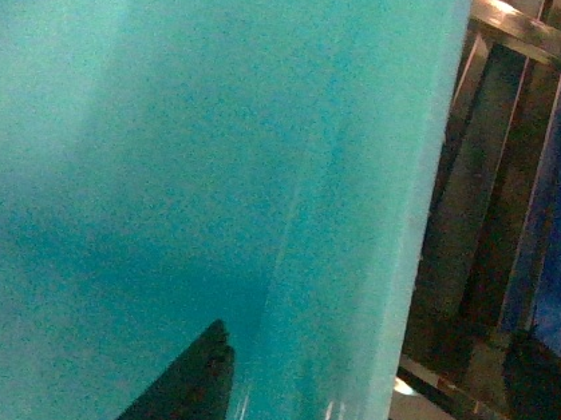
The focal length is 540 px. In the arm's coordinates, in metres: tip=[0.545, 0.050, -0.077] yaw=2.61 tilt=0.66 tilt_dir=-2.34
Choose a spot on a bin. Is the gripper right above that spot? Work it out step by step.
Bin: at (83, 151)
Going straight down, the gripper lands at: (367, 336)
Error right in the picture ≈ -0.069 m
Error up in the picture ≈ 0.046 m
Picture right, in the arm's axes = (cos(yaw), sin(yaw)) = (cos(2.61), sin(2.61)) = (-0.862, 0.507)
Picture up, in the arm's axes = (-sin(yaw), cos(yaw)) = (-0.507, -0.862)
Move = error right * picture right + error up * picture up = -0.069 * (-0.862, 0.507) + 0.046 * (-0.507, -0.862) = (0.036, -0.075) m
Goal = tip + move = (0.545, 0.050) + (0.036, -0.075) = (0.581, -0.025) m
Distance to move = sqrt(0.036^2 + (-0.075)^2) = 0.083 m
Lined up (within 0.02 m)? 0.083 >= 0.02, so no
